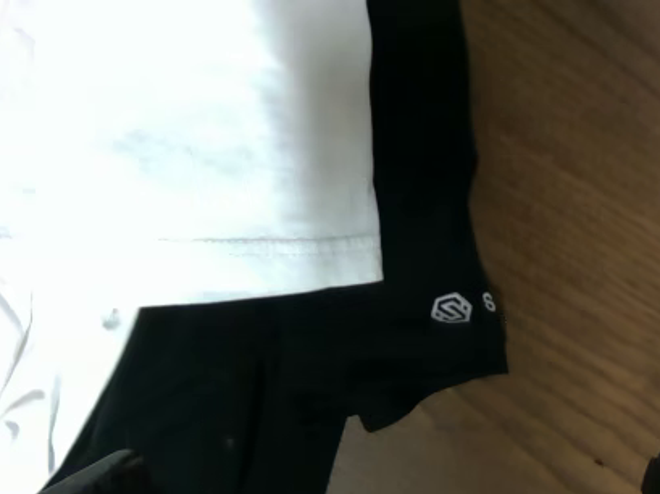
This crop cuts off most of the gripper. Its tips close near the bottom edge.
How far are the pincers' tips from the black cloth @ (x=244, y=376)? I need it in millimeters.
I'd put it at 146 mm.

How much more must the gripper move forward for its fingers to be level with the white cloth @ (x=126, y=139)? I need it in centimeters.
Roughly 13.8 cm.

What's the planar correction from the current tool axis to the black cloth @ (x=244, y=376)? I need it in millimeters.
It's 67 mm left and 60 mm down.

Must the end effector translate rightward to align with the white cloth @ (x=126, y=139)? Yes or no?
No

